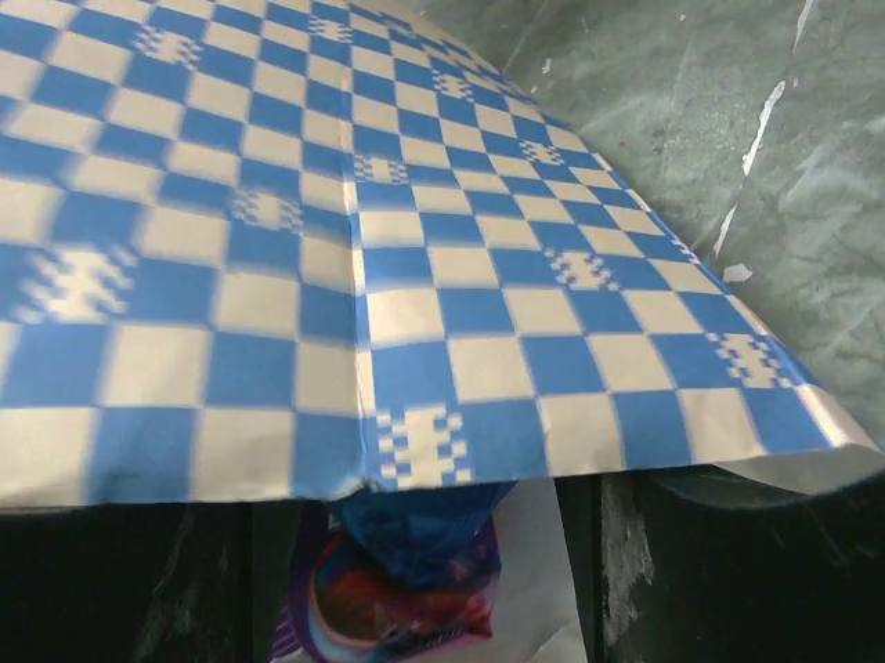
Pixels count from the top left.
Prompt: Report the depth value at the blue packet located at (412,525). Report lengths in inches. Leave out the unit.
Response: 7.4

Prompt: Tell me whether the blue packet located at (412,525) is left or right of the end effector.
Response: left

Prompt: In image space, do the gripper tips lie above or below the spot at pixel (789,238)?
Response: below

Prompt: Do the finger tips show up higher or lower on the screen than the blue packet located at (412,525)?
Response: higher

